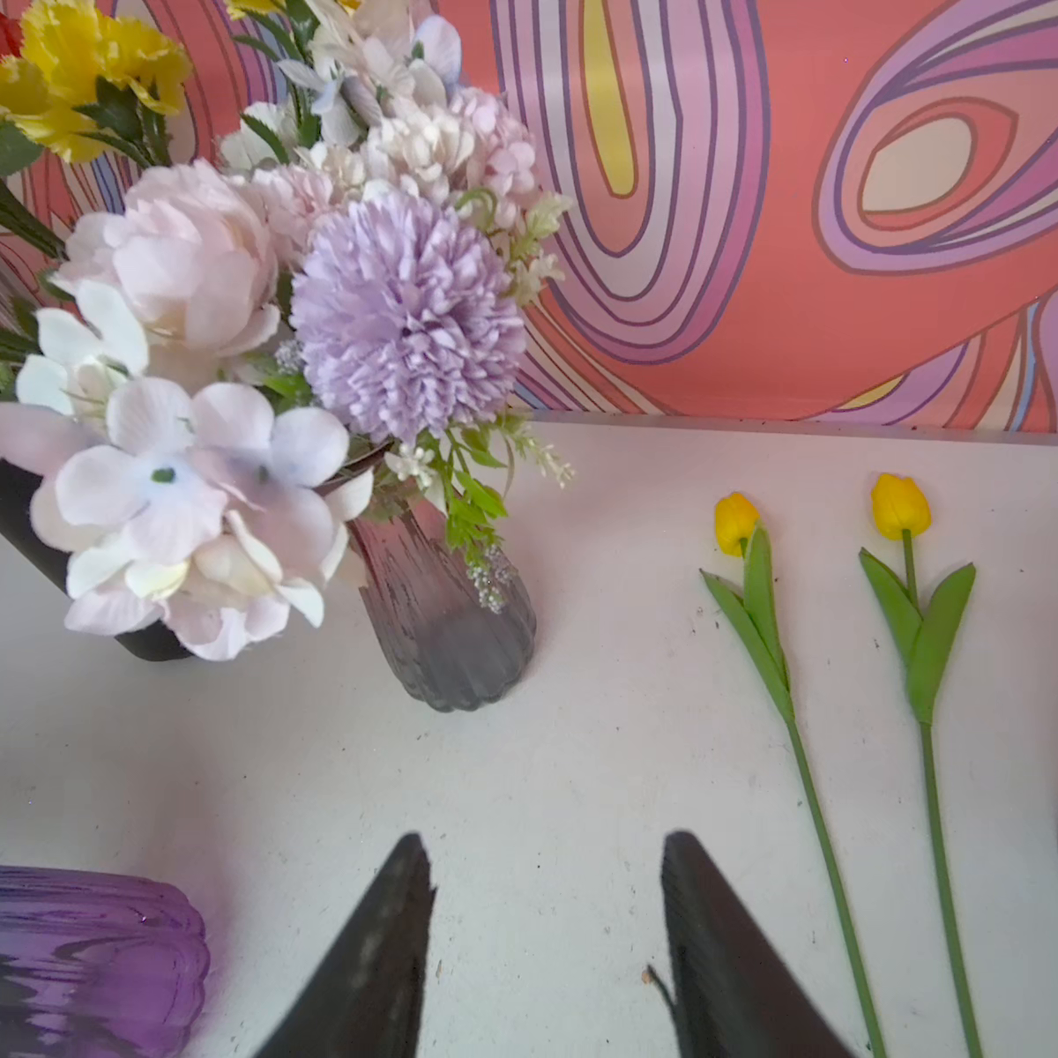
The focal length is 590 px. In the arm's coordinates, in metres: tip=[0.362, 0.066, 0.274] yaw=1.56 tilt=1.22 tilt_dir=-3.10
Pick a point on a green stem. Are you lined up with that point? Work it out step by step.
Green stem: at (927, 736)
Going straight down, the gripper lands at: (627, 1038)
Offset right in the picture ≈ 0.183 m
Offset up in the picture ≈ 0.123 m
Picture right, in the arm's axes = (cos(yaw), sin(yaw)) = (cos(1.56), sin(1.56)) = (0.011, 1.000)
Picture up, in the arm's axes = (-sin(yaw), cos(yaw)) = (-1.000, 0.011)
Move = offset right · picture right + offset up · picture up = 0.183 · (0.011, 1.000) + 0.123 · (-1.000, 0.011) = (-0.121, 0.184) m
New position = tip + move = (0.362, 0.066) + (-0.121, 0.184) = (0.241, 0.250) m
Length of the move = √((-0.121)² + 0.184²) = 0.220 m
Lined up (within 0.02 m)? 0.220 ≥ 0.02, so no
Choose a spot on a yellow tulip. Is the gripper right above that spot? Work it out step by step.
Yellow tulip: at (897, 497)
Going straight down, the gripper lands at: (627, 1038)
Offset right in the picture ≈ 0.218 m
Offset up in the picture ≈ 0.274 m
Picture right, in the arm's axes = (cos(yaw), sin(yaw)) = (cos(1.56), sin(1.56)) = (0.011, 1.000)
Picture up, in the arm's axes = (-sin(yaw), cos(yaw)) = (-1.000, 0.011)
Move = offset right · picture right + offset up · picture up = 0.218 · (0.011, 1.000) + 0.274 · (-1.000, 0.011) = (-0.272, 0.221) m
New position = tip + move = (0.362, 0.066) + (-0.272, 0.221) = (0.090, 0.287) m
Length of the move = √((-0.272)² + 0.221²) = 0.350 m
Lined up (within 0.02 m)? 0.350 ≥ 0.02, so no
